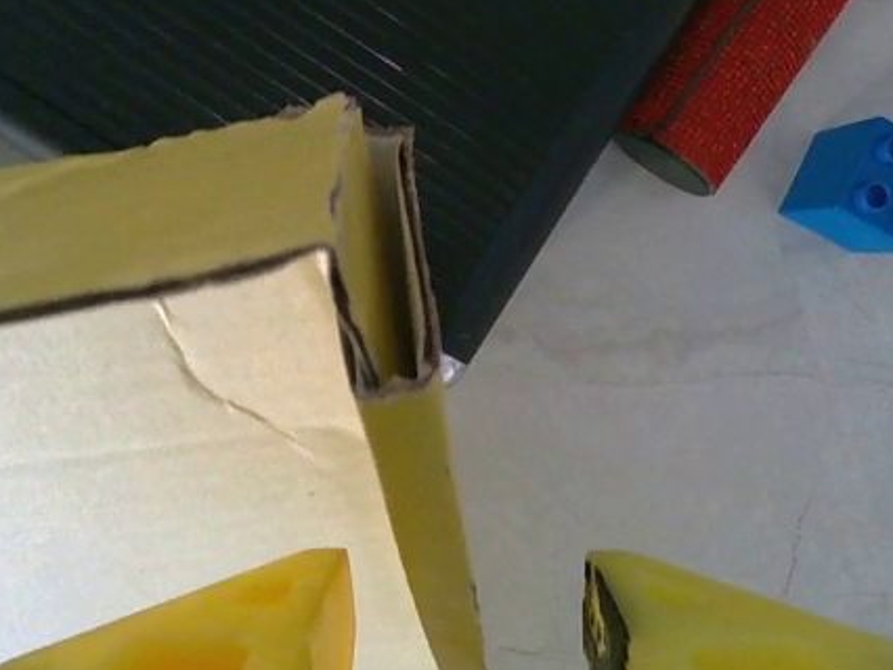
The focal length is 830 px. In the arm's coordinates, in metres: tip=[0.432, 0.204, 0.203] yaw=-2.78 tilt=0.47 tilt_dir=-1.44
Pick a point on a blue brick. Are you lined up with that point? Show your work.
Blue brick: pixel (873, 185)
Where the gripper would land: (405, 387)
Error right in the image ≈ 0.139 m
Error up in the image ≈ 0.062 m
Image right, in the arm's axes = (cos(yaw), sin(yaw)) = (cos(-2.78), sin(-2.78)) = (-0.935, -0.354)
Image up, in the arm's axes = (-sin(yaw), cos(yaw)) = (0.354, -0.935)
Move = error right * image right + error up * image up = 0.139 * (-0.935, -0.354) + 0.062 * (0.354, -0.935) = (-0.108, -0.107) m
Target = tip + move = (0.432, 0.204) + (-0.108, -0.107) = (0.324, 0.097) m
Distance to move = sqrt((-0.108)^2 + (-0.107)^2) = 0.152 m
Lined up (within 0.02 m)? 0.152 >= 0.02, so no
